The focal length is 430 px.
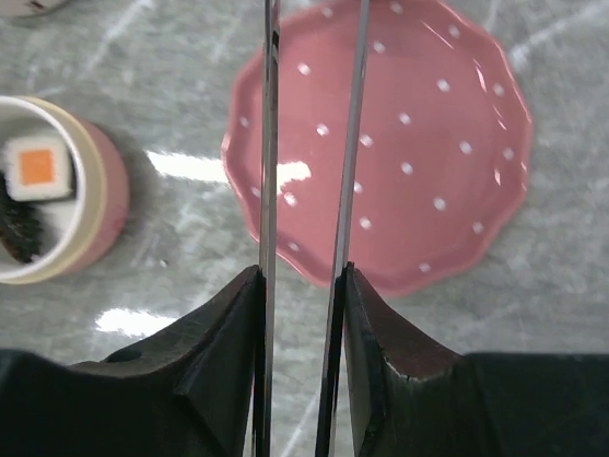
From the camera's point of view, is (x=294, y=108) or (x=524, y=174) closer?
(x=524, y=174)

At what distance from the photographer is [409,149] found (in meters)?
0.283

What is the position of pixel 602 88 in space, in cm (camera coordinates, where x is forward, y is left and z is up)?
(28.2, -20.3, 9.5)

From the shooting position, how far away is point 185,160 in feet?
1.000

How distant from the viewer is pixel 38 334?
0.314 meters

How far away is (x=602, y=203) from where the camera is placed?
28.2 cm

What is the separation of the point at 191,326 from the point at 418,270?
208 mm

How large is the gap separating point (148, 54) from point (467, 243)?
0.843 ft

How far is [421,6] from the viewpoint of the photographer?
0.270 meters

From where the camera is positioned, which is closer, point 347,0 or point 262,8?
point 347,0

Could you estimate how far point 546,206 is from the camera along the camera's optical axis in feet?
0.936

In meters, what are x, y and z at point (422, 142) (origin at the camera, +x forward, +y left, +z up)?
(0.282, -0.078, 0.057)

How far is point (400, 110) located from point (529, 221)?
4.54 inches

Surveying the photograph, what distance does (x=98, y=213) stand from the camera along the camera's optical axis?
26.4 cm

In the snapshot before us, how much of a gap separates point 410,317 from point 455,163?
0.355 ft

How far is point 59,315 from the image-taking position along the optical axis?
313 millimetres

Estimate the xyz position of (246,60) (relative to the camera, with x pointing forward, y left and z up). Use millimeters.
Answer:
(301, 41, 118)

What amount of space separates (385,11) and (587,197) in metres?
0.184

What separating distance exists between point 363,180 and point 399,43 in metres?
0.095

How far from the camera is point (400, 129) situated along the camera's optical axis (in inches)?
11.16
